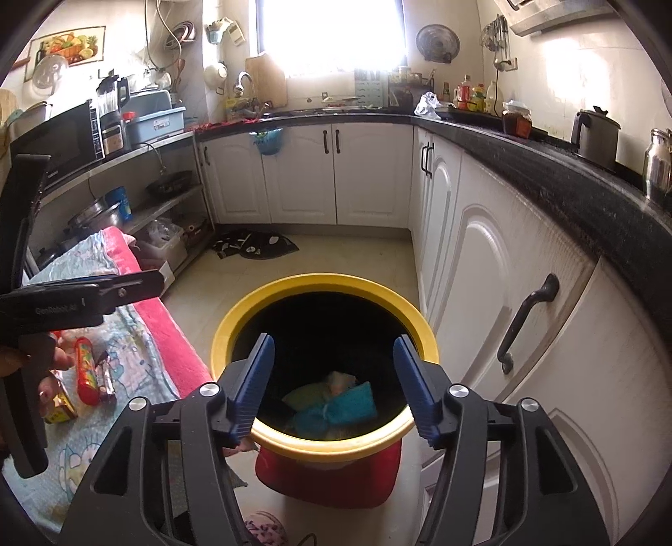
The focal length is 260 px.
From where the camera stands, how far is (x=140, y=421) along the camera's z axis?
0.05 meters

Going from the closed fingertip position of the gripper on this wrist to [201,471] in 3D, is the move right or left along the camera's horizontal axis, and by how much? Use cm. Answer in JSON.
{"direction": "left", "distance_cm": 3.2}

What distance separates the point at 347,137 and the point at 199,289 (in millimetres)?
1091

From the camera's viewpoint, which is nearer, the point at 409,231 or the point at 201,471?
the point at 201,471

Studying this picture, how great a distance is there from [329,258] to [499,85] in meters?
1.49

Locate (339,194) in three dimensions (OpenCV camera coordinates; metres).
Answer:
(0.032, -0.446, 1.374)

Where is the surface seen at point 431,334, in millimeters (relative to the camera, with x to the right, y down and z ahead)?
(123, 74, 301)

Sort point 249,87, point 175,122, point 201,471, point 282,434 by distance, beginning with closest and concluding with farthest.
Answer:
point 201,471
point 282,434
point 175,122
point 249,87

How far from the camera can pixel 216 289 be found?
121.5 centimetres

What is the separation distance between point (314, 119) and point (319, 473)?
138.4 cm

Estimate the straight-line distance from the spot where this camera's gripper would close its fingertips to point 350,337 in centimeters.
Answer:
30.1

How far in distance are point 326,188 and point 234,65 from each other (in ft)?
4.35

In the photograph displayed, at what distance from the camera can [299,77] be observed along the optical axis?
143.6 cm

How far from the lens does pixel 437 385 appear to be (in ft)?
0.27

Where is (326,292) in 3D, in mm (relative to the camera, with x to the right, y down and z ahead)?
(-11, 26, 393)

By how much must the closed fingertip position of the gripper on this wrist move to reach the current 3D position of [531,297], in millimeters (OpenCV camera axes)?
(166, -18, 41)

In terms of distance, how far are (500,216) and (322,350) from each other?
356 millimetres

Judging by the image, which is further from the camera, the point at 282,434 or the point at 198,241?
the point at 198,241

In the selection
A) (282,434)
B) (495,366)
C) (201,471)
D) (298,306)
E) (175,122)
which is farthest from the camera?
(175,122)

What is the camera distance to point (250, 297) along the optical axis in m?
0.35

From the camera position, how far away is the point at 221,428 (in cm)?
6.1

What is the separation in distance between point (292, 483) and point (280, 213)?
1406 mm

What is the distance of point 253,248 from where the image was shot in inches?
58.54

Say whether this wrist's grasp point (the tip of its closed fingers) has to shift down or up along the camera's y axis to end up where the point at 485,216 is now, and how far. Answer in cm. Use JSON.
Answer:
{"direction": "up", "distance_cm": 12.4}

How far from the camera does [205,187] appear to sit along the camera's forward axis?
145.2 cm

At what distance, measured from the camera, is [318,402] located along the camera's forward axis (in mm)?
438

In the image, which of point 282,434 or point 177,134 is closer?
point 282,434
